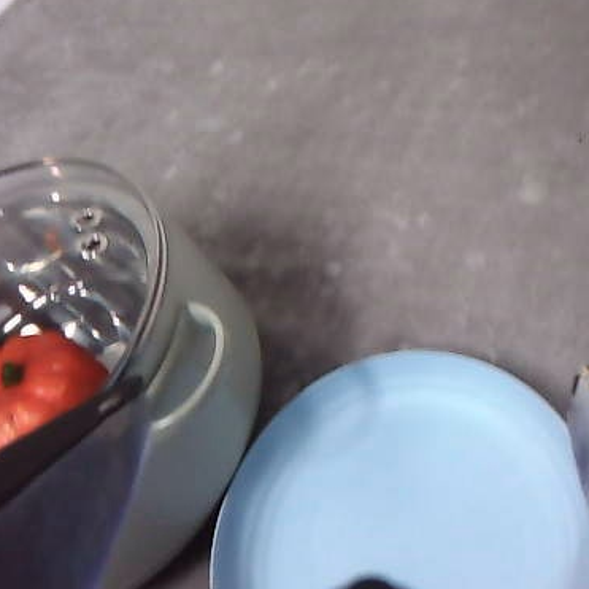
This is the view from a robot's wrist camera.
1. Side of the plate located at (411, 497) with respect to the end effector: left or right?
right
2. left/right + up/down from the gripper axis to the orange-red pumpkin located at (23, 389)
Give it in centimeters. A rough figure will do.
left 18cm and down 13cm
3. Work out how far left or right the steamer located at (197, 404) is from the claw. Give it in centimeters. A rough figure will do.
left 7cm
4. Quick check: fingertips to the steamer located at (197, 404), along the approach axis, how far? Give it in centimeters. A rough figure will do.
16cm
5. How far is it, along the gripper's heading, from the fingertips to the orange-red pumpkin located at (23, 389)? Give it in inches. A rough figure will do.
8in
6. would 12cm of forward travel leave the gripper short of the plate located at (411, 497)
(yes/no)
yes
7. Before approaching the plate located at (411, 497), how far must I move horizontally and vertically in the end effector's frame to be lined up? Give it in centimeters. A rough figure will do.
right 3cm and down 19cm
